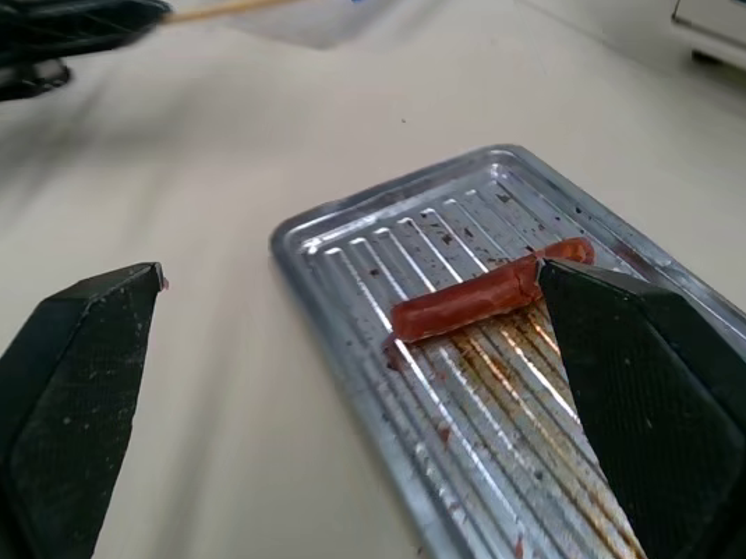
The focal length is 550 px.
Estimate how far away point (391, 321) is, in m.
0.23
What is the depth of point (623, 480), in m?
0.07
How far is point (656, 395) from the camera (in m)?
0.07
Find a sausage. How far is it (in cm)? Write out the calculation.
Location: (506, 289)
Edge pixels: (486, 274), (501, 313)
Size in pixels = sqrt((501 - 486)^2 + (313 - 274)^2) = 42 px
Physical size ≈ 1.6 cm
Depth = focal length * physical size / size in pixels = 550 * 1.6 / 42 = 21.0 cm
